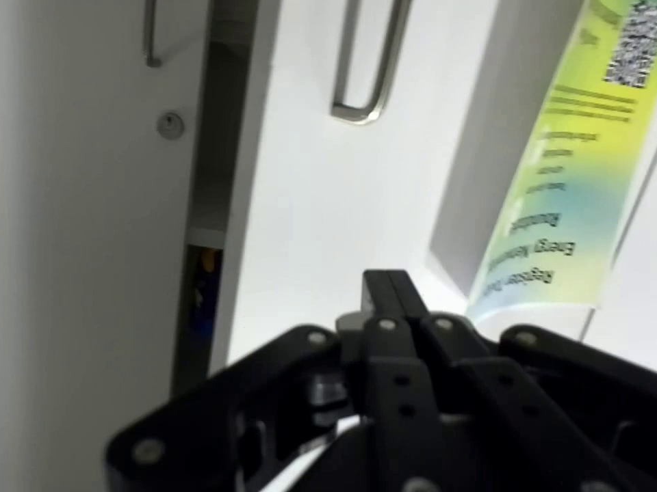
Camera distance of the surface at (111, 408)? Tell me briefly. Along the camera's viewing axis, the surface at (111, 408) is 54.2 cm out.
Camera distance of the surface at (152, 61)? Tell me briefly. Along the camera's viewing axis, the surface at (152, 61) is 41.1 cm out.
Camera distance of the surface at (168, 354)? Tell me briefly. Along the camera's viewing axis, the surface at (168, 354) is 52.1 cm out.
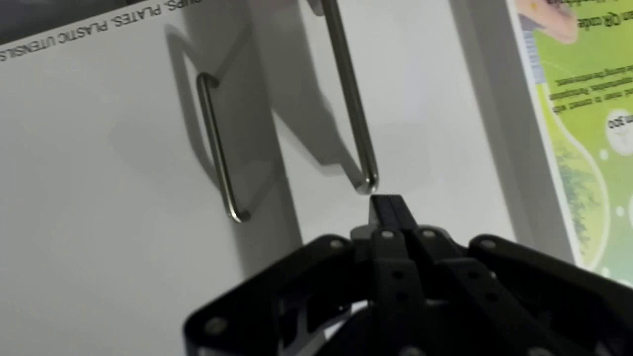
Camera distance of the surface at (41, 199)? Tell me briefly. Along the camera's viewing axis, the surface at (41, 199) is 27.9 cm out.
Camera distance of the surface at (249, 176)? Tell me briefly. Along the camera's viewing axis, the surface at (249, 176) is 27.1 cm out.
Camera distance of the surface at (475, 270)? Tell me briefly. Along the camera's viewing axis, the surface at (475, 270) is 9.9 cm out.
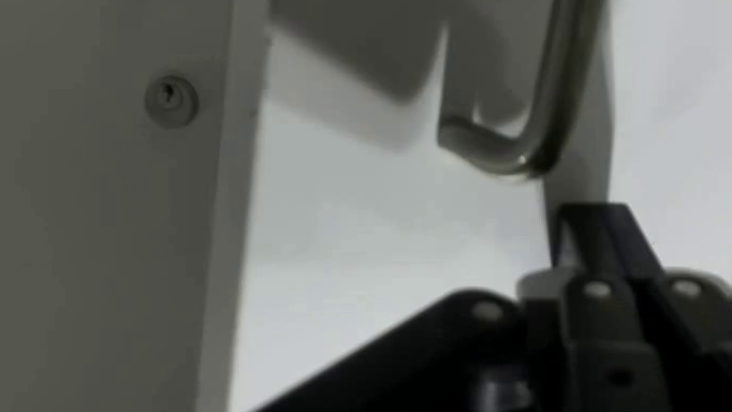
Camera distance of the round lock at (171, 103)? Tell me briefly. Along the camera's viewing axis, the round lock at (171, 103) is 37.5 cm out.
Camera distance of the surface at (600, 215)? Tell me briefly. Along the camera's viewing axis, the surface at (600, 215) is 15.5 cm out.
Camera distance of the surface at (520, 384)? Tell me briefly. Along the camera's viewing axis, the surface at (520, 384) is 12.2 cm out.
